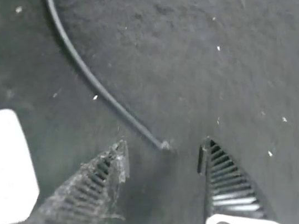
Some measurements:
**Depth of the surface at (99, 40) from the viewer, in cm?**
12.2 cm

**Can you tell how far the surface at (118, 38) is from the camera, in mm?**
124 mm

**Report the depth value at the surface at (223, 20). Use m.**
0.133 m

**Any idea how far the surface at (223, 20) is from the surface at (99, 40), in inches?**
2.6 in

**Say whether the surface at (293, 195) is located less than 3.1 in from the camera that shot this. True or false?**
False

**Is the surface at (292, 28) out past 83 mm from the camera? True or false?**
True

